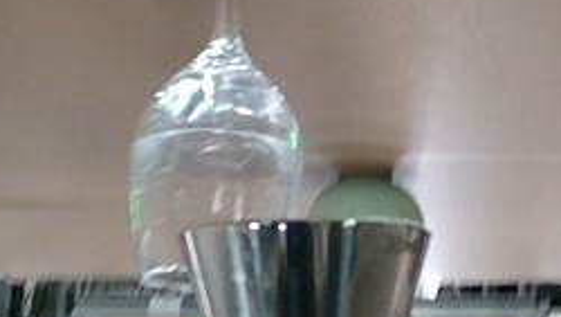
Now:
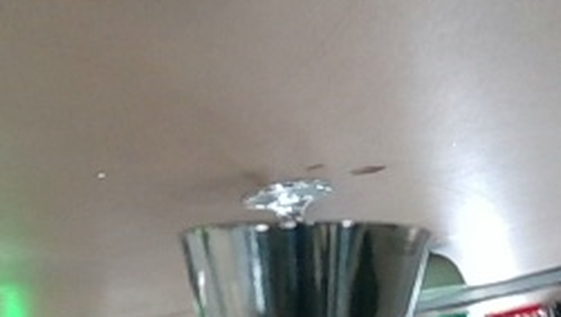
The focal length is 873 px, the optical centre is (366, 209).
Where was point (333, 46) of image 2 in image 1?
out of view
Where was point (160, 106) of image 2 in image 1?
out of view
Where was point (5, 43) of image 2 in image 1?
out of view
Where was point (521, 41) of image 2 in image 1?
out of view
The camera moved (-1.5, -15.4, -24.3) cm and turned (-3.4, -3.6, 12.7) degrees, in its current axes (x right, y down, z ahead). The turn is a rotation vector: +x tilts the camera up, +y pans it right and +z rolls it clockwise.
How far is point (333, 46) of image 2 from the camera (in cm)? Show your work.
In image 1: out of view, so can't triangulate
Depth ≈ 39.4 cm
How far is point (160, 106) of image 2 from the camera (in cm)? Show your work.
In image 1: out of view, so can't triangulate
Depth ≈ 42.5 cm
